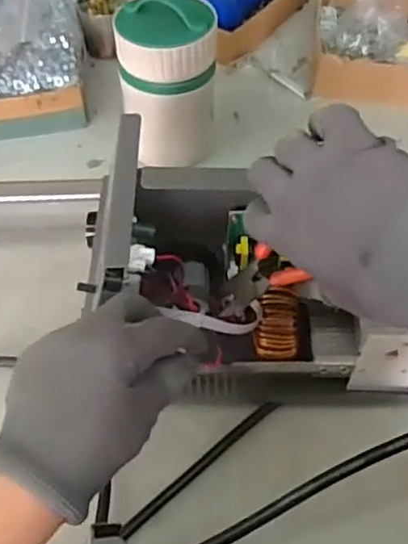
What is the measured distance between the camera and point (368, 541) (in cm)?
44.3

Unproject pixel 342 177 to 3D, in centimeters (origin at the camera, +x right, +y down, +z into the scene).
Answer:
(7.0, -4.8, 31.3)

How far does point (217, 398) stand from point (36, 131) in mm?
350

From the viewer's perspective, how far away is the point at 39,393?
0.326 metres

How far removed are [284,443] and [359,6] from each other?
0.559m

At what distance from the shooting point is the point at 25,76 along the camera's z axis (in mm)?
643

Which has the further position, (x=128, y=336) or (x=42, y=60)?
(x=42, y=60)

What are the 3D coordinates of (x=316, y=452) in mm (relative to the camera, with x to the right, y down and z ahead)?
(84, 133, 482)

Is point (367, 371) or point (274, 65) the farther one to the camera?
point (274, 65)

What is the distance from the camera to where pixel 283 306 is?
0.467m

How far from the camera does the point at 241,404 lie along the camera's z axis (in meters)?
0.498

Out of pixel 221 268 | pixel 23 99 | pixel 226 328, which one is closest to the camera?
pixel 226 328

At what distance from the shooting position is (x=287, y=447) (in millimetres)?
482

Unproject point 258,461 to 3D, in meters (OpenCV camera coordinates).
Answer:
(0.040, 0.138, 0.478)

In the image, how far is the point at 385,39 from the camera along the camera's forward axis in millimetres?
740

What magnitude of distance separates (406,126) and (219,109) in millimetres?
223

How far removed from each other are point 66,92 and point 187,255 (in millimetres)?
274

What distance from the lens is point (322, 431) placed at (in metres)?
0.488

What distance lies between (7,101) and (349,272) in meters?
0.460

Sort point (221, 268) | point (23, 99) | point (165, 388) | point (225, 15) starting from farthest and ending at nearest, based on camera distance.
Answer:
point (225, 15) > point (23, 99) > point (221, 268) > point (165, 388)

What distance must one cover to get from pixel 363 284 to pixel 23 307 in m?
0.335

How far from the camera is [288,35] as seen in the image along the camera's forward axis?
80.0 cm
